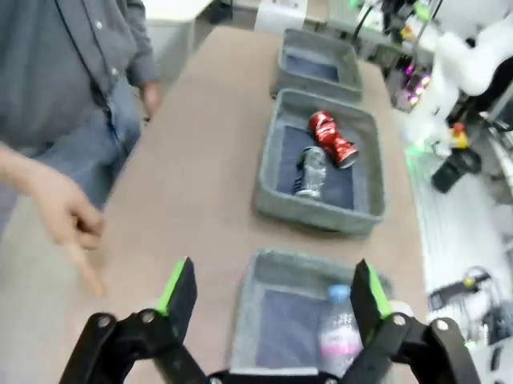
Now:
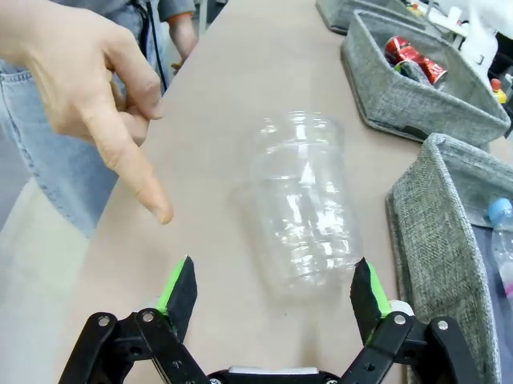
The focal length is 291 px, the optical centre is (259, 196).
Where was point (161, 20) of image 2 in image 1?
[132, 85]
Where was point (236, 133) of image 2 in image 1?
[157, 219]
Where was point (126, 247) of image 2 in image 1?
[90, 289]
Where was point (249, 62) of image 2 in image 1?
[184, 147]
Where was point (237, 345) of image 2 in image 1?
hidden
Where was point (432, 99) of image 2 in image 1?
[296, 203]
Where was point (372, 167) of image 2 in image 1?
[242, 249]
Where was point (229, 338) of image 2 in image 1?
hidden
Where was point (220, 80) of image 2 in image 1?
[157, 168]
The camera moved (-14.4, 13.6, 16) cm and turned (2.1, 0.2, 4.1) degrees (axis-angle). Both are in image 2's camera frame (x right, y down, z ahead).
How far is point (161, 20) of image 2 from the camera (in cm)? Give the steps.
Match in image 1: (132, 85)
Lens distortion: too large to triangulate
Estimated depth ~ 51.0 cm
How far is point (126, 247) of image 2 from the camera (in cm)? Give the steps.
Match in image 1: (90, 289)
Lens distortion: too large to triangulate
Estimated depth ~ 21.1 cm
